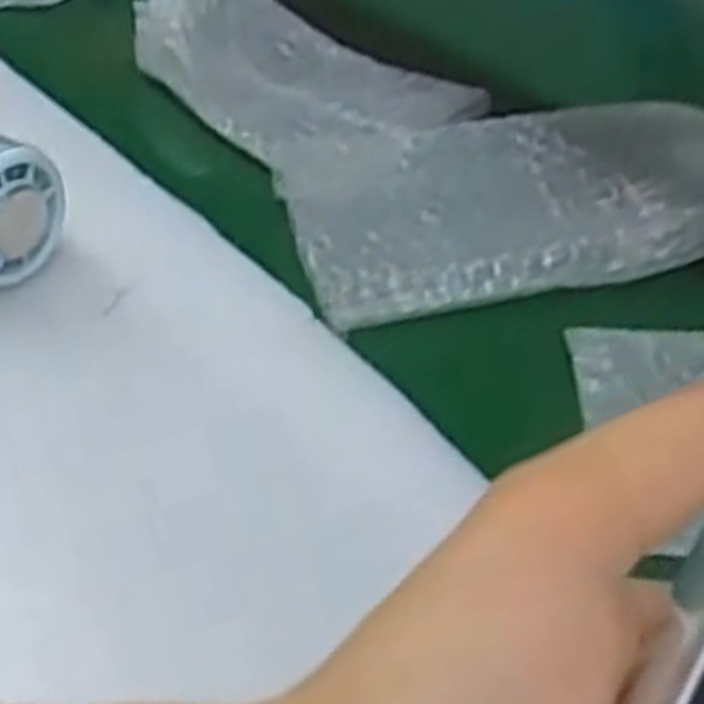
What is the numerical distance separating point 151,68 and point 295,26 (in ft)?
0.295

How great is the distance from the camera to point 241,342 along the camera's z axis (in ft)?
1.644

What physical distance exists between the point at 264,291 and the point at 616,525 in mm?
343

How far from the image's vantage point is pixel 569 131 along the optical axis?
0.594 meters

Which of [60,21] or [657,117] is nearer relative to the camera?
[657,117]

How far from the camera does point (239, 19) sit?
2.273 feet

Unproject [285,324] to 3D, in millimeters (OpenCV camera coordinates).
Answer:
(-27, -11, 502)

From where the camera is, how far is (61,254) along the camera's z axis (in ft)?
1.763

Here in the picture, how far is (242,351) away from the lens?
1.636ft

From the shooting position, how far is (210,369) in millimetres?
499

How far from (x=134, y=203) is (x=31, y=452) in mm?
139

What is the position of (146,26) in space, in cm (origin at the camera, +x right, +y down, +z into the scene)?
(-11.1, -17.5, 68.3)

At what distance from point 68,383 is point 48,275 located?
0.055 m

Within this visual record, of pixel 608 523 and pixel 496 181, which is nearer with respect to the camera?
pixel 608 523

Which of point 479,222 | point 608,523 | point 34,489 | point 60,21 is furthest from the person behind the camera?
point 60,21

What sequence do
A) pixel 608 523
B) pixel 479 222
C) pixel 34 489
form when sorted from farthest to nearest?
1. pixel 479 222
2. pixel 34 489
3. pixel 608 523

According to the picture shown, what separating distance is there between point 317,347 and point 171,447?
69mm

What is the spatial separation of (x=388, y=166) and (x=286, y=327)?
0.120 meters

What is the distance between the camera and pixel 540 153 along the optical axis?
587 millimetres

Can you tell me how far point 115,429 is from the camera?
0.490 metres

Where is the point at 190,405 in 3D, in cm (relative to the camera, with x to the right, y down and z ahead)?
(-6.4, 2.1, 49.5)

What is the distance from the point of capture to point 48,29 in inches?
31.20

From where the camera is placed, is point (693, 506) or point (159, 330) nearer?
point (693, 506)
